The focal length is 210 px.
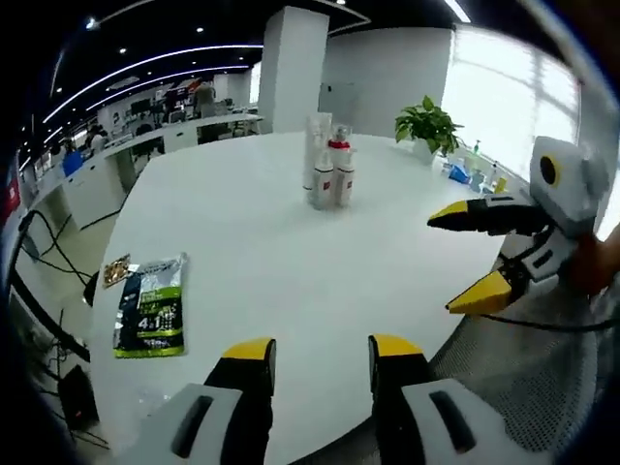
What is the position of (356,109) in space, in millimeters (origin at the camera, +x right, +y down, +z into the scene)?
(565, -2092, 2625)

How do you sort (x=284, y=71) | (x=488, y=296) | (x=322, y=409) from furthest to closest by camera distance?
(x=284, y=71)
(x=322, y=409)
(x=488, y=296)

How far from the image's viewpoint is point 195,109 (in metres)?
2.49

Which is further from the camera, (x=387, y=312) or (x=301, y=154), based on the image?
(x=301, y=154)

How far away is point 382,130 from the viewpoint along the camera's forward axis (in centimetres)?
247.6

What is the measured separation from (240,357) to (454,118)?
2711mm

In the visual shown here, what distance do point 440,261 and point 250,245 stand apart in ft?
1.06

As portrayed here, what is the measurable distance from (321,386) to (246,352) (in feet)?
0.39

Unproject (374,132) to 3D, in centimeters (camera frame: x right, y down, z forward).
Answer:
(80.3, -165.3, 258.6)

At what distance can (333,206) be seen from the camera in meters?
0.41

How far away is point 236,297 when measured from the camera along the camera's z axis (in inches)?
8.96

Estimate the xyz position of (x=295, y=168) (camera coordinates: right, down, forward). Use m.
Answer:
(-0.070, -0.230, 0.577)

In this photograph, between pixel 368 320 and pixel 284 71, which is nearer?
pixel 368 320

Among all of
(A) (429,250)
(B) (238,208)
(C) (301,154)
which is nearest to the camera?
(A) (429,250)

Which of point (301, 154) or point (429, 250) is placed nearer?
point (429, 250)

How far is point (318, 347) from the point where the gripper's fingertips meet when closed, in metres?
0.09

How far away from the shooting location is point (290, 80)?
200.3 cm

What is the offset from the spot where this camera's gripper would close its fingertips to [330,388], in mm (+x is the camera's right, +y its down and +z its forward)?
(13, 86, 36)

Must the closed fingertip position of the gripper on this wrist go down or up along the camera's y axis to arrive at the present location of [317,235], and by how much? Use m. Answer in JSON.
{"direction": "up", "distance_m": 0.066}

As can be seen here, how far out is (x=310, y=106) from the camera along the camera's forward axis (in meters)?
2.39

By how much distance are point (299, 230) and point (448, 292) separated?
0.26 metres

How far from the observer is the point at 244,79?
161.72 inches

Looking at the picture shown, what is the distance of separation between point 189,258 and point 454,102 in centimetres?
274.7

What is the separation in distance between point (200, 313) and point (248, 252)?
117mm

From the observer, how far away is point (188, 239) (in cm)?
29.4

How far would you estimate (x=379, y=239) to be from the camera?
34.6cm

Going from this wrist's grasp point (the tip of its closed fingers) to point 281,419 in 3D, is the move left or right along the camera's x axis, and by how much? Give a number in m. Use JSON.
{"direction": "left", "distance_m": 0.031}
